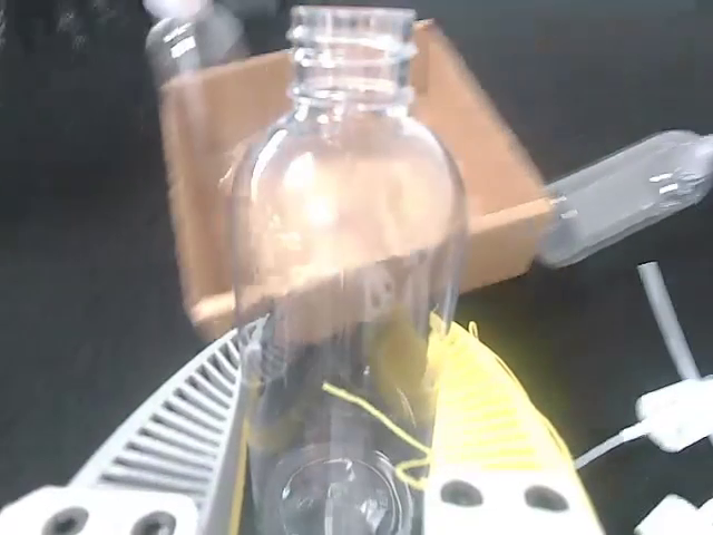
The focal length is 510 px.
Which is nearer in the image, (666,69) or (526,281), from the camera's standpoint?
(526,281)

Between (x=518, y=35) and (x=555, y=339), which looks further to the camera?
(x=518, y=35)

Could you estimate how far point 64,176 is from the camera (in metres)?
0.365

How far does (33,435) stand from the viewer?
246 mm

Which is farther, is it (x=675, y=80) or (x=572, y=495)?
(x=675, y=80)

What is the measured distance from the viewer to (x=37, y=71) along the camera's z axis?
45.9 centimetres

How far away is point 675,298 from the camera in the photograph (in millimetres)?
265

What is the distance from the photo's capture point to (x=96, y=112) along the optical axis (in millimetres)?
411

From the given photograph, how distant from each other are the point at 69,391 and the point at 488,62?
1.225ft

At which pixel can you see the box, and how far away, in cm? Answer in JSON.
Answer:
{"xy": [495, 195], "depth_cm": 28.3}

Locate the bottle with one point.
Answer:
(345,255)

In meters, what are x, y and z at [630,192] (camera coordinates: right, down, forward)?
(0.177, -0.043, 0.314)

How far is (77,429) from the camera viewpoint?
0.809ft

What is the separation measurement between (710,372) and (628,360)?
36 mm

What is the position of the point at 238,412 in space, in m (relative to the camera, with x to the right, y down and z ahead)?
(-0.020, 0.029, 0.098)

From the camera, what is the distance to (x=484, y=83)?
39.5 centimetres

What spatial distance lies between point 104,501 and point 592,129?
0.369 metres

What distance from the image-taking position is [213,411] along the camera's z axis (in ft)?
0.313
